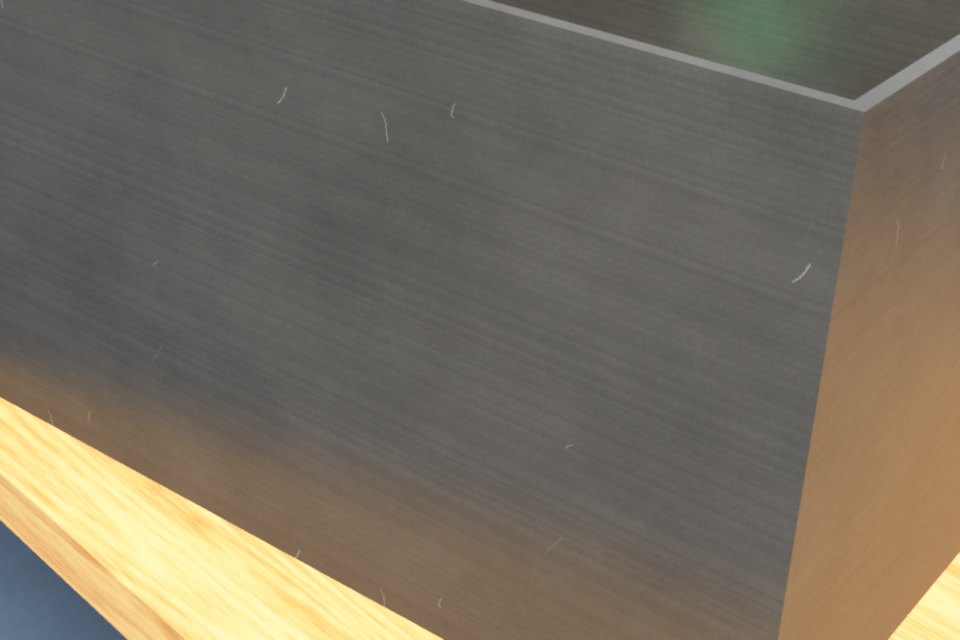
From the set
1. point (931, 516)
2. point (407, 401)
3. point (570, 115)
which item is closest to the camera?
point (570, 115)

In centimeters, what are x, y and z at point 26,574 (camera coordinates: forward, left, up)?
(184.6, 53.1, -29.8)

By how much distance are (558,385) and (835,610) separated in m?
0.110

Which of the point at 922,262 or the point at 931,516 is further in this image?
the point at 931,516

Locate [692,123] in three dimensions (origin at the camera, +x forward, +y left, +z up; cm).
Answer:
(38.7, -5.2, 4.8)

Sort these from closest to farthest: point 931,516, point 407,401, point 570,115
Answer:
point 570,115 → point 407,401 → point 931,516

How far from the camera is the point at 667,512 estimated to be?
441mm

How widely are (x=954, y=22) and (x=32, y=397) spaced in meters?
0.403

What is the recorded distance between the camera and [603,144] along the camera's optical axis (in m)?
0.406

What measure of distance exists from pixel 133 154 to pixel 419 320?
126mm

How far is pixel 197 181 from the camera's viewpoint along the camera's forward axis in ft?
1.684

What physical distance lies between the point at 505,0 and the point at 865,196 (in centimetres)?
43.5

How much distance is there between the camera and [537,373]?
1.482 ft

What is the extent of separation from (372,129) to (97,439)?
0.721ft

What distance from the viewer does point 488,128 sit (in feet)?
1.404

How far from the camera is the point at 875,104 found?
0.361m

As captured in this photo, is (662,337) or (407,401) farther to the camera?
(407,401)

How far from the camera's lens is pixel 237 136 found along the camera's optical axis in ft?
1.617

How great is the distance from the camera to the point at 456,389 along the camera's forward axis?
47.5 cm

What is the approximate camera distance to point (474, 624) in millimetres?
512

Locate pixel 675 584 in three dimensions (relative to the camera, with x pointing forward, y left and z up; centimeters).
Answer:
(45.0, -5.6, -7.6)

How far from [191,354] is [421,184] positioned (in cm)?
14.0
